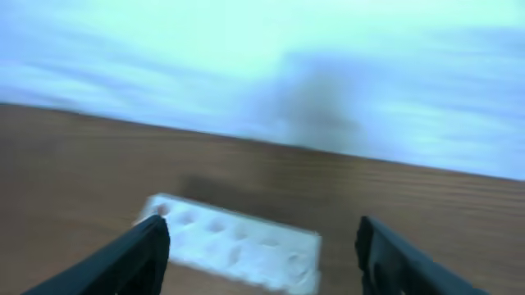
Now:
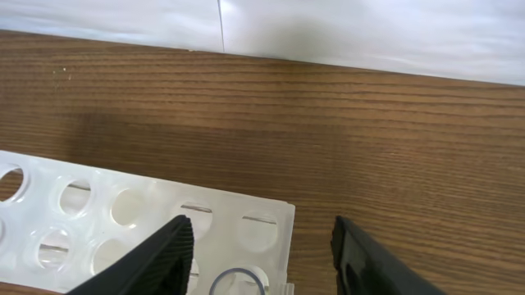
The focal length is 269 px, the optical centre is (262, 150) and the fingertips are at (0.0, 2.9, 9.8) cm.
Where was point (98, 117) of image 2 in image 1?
[199, 180]
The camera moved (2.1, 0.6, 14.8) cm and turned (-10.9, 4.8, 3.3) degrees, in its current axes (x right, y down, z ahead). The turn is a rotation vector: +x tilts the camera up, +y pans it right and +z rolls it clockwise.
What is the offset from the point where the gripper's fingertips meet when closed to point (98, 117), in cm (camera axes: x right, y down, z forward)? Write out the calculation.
In image 1: (199, 180)
Lens distortion: small
With the camera's turn undone = (199, 180) rotated by (10.9, -4.8, -3.3) degrees = (175, 133)
Disparity in x = 175 - 98 = 77 px
Pixels from centre = 175 - 262 = -87 px
Depth = (focal length * move right - pixels from centre * move ahead) / disparity = (269 * 2.1 - (-87) * 14.8) / 77 = (564.9 - (-1287.6)) / 77 = 1852.5 / 77 = 24.1 cm
Right of the camera ~ -14.9 cm
Down from the camera ~ -3.0 cm
Offset = (right, down, depth) - fingertips = (-14.9, -3.0, 24.1) - (0.0, 2.9, 9.8) = (-14.9, -5.9, 14.3) cm
Between the fingers? no
